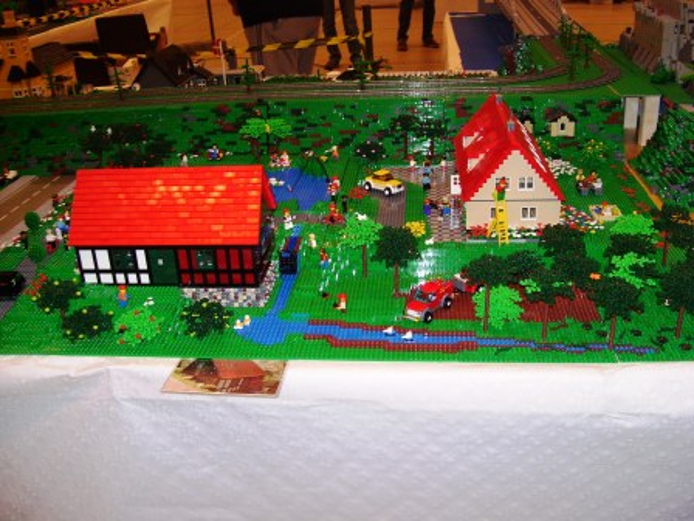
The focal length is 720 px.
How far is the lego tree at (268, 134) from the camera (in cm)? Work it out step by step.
Endpoints: (239, 131), (291, 131)
Real span ~ 15.3 cm
Apparent span = 291 - 239 = 52 px
Depth = focal length * real span / apparent span = 720 * 15.3 / 52 = 211.8 cm
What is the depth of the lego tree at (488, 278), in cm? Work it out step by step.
Endpoints: (468, 263), (487, 330)
Real span ~ 11.3 cm
Apparent span = sqrt((487 - 468)**2 + (330 - 263)**2) = 70 px
Depth = focal length * real span / apparent span = 720 * 11.3 / 70 = 116.2 cm
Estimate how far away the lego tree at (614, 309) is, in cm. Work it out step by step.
Endpoints: (611, 276), (611, 348)
Real span ~ 11.1 cm
Apparent span = 348 - 276 = 72 px
Depth = focal length * real span / apparent span = 720 * 11.1 / 72 = 111.0 cm
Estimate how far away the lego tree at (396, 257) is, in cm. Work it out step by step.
Endpoints: (397, 226), (397, 295)
Real span ~ 12.2 cm
Apparent span = 295 - 226 = 69 px
Depth = focal length * real span / apparent span = 720 * 12.2 / 69 = 127.3 cm
